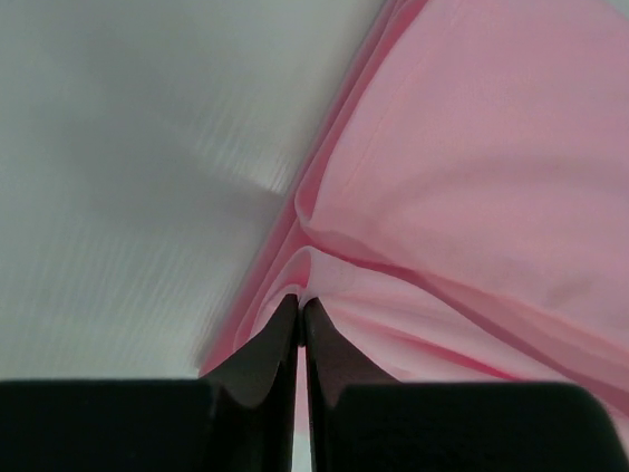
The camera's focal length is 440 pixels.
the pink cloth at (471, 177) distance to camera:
0.19 metres.
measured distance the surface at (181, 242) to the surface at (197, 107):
0.05 metres.
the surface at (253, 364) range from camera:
0.09 metres.
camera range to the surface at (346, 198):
0.18 metres.
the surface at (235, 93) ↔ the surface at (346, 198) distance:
0.06 metres.
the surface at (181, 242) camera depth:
0.17 metres.
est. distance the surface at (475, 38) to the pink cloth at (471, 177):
0.06 metres.
